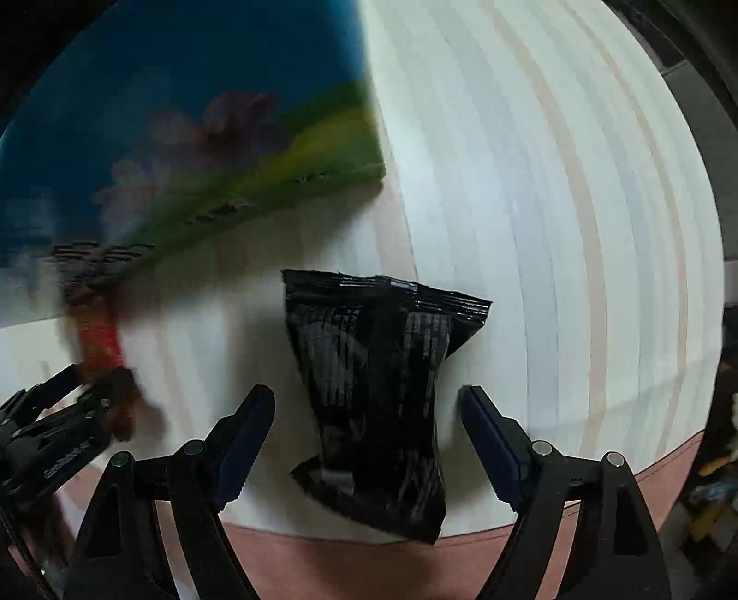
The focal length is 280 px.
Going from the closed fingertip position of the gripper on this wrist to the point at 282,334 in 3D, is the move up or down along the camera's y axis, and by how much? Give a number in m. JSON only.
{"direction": "up", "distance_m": 0.028}

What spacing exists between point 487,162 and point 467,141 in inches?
0.50

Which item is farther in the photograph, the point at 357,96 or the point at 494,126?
the point at 494,126

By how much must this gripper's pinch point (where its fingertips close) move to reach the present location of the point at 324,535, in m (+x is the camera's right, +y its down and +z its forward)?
(-0.027, 0.095, 0.001)

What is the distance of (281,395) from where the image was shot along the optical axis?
0.395ft

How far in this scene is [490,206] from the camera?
4.00 inches

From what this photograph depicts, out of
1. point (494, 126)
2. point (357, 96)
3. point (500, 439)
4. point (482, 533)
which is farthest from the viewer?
point (482, 533)

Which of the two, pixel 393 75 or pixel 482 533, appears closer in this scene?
pixel 393 75

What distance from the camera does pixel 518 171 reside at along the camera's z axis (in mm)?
98

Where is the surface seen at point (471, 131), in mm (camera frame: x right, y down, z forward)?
(44, -79, 98)

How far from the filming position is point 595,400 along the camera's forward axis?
0.104 meters

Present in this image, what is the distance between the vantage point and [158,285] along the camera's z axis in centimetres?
12.1

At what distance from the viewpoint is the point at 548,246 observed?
3.95 inches

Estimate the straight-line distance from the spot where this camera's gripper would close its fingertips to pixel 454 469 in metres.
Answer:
0.056

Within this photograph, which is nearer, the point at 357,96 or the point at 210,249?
the point at 357,96

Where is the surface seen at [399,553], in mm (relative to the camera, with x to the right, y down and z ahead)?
(19, 146, 127)

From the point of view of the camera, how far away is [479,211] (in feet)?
0.336

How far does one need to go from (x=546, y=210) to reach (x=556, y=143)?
0.038 m

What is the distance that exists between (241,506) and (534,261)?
0.207m

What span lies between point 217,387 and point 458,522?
14.6 cm

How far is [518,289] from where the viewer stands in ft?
0.342

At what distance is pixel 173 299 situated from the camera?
12.1 cm

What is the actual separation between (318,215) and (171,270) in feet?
0.273

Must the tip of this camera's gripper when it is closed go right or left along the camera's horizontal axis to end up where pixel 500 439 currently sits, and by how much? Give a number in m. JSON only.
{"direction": "right", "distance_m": 0.040}

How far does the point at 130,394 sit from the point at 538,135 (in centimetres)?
27.7

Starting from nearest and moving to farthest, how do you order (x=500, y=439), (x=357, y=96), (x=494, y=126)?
(x=357, y=96) < (x=500, y=439) < (x=494, y=126)

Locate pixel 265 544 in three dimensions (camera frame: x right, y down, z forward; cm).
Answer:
(-7.2, 15.9, 13.9)
